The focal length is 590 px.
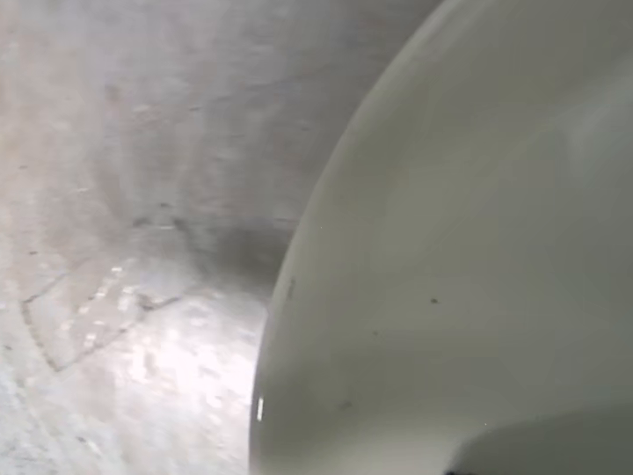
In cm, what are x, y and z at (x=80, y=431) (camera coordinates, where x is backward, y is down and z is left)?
(-14.4, 4.6, 5.9)

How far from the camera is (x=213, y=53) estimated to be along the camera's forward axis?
0.368ft

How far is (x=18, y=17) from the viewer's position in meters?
0.12

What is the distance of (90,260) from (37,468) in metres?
0.06

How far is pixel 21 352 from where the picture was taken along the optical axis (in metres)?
0.14

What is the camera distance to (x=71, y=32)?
0.12m

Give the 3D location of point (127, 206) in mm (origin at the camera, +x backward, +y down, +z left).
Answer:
(-126, -6, 41)

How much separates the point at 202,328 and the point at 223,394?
0.54 inches

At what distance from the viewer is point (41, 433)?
0.488ft

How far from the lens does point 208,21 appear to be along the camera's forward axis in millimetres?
111

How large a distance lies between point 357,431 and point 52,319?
0.08m

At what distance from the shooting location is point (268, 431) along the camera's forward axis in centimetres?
10.5

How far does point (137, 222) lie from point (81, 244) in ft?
0.06

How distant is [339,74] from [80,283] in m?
0.07

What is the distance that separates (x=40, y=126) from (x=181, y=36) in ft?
0.14

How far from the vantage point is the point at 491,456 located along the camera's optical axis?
108mm

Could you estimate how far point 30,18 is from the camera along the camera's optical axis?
0.399 ft

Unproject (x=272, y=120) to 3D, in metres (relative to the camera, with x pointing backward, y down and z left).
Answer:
(-0.112, -0.021, 0.009)
